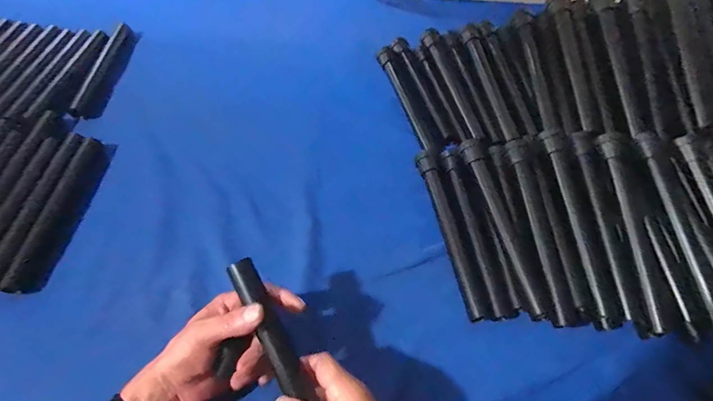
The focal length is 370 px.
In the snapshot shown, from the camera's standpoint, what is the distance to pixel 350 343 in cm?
42.3

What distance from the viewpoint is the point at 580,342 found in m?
0.442

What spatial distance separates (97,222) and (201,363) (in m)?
0.285

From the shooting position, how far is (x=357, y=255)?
0.487 meters

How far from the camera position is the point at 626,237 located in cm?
46.4

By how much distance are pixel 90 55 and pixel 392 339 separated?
0.653 metres

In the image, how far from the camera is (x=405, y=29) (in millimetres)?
947

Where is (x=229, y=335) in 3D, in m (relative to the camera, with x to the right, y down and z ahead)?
(-0.107, 0.114, 0.316)

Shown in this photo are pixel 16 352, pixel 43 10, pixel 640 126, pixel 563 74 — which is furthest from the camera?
pixel 43 10

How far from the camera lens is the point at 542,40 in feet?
1.920

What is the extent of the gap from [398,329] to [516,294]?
0.149m

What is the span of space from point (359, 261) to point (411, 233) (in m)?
0.084

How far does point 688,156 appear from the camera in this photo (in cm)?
48.5

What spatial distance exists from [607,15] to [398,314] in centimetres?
55.4

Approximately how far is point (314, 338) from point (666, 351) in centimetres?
42.8

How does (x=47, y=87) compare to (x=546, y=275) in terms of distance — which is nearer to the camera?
(x=546, y=275)

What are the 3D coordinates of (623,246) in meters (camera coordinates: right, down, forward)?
(0.331, 0.057, 0.464)

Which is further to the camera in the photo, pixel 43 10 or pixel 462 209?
pixel 43 10

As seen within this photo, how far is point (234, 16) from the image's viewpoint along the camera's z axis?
0.865 meters

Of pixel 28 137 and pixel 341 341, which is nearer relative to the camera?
pixel 341 341

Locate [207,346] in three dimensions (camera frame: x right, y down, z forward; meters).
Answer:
(-0.128, 0.126, 0.322)

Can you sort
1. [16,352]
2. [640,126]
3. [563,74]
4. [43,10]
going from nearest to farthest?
[16,352] < [640,126] < [563,74] < [43,10]

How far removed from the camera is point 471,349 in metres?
0.426
